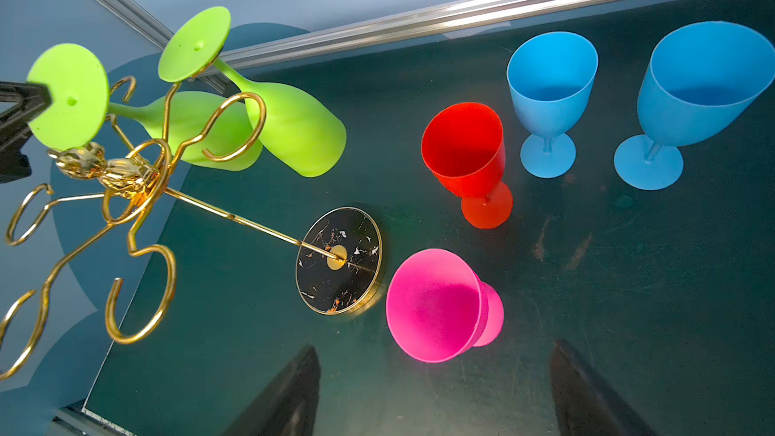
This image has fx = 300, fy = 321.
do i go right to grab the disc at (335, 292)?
No.

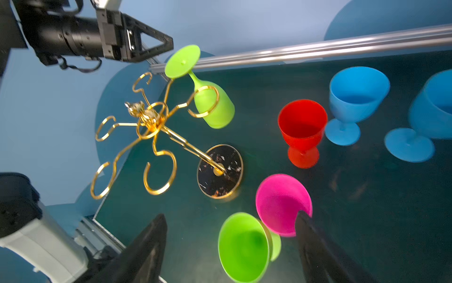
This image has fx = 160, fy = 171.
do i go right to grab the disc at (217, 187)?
No.

